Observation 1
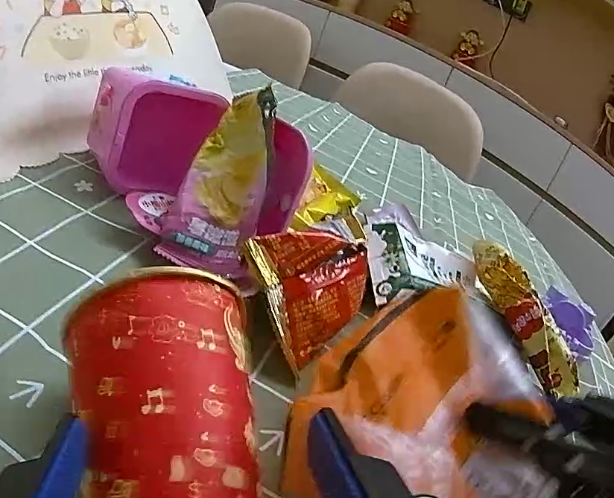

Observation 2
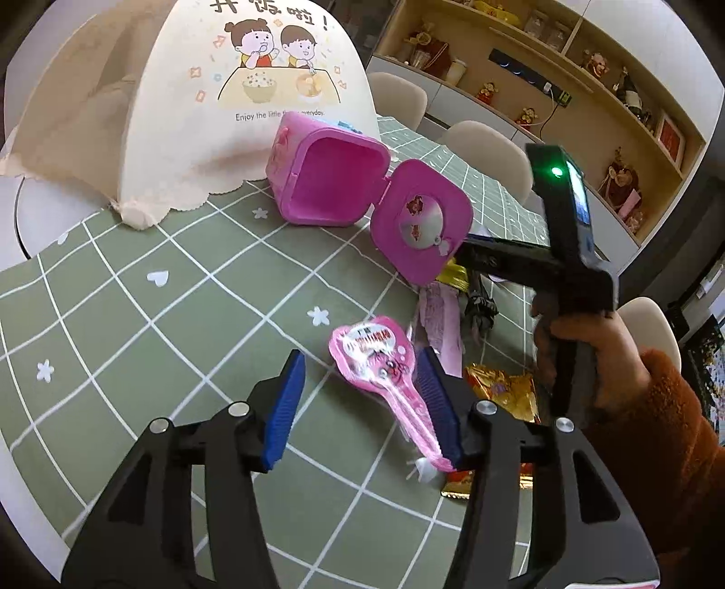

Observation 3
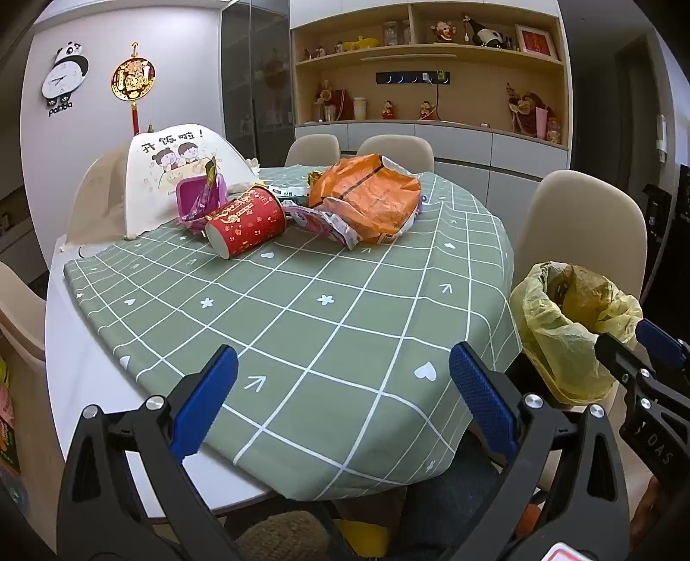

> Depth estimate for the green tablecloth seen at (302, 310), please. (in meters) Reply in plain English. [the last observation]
Along the camera's viewing axis, the green tablecloth seen at (302, 310) is 0.21 metres out.
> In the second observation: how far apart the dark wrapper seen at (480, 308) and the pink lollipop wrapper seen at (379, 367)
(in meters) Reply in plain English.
The distance separating the dark wrapper seen at (480, 308) and the pink lollipop wrapper seen at (379, 367) is roughly 0.12 metres.
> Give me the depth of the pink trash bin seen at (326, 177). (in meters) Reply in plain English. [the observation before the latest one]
Along the camera's viewing axis, the pink trash bin seen at (326, 177) is 0.20 metres out.
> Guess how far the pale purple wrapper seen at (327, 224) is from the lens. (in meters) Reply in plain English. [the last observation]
The pale purple wrapper seen at (327, 224) appears at a camera distance of 0.28 metres.
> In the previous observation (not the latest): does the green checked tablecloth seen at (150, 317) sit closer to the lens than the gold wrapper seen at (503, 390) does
Yes.
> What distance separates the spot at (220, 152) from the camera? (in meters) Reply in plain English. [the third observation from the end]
The z-distance from the camera to the spot at (220, 152) is 0.26 metres.
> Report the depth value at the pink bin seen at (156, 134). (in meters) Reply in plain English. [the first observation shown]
The range from the camera to the pink bin seen at (156, 134) is 0.28 metres.
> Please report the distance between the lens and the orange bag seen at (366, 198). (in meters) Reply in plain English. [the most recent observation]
The estimated depth of the orange bag seen at (366, 198) from the camera is 0.32 metres.
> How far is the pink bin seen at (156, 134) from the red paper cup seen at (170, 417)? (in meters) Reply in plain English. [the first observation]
In the real scene, the pink bin seen at (156, 134) and the red paper cup seen at (170, 417) are separated by 0.22 metres, point to point.
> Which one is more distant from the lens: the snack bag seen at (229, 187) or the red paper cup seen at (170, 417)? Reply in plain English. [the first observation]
Between the snack bag seen at (229, 187) and the red paper cup seen at (170, 417), the greater distance from the camera belongs to the snack bag.
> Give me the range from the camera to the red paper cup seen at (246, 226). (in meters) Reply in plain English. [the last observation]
The z-distance from the camera to the red paper cup seen at (246, 226) is 0.28 metres.
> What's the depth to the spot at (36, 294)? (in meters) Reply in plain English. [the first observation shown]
Along the camera's viewing axis, the spot at (36, 294) is 0.19 metres out.
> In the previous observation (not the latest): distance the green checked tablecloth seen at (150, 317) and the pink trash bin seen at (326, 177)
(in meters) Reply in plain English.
The estimated distance from the pink trash bin seen at (326, 177) to the green checked tablecloth seen at (150, 317) is 0.16 metres.
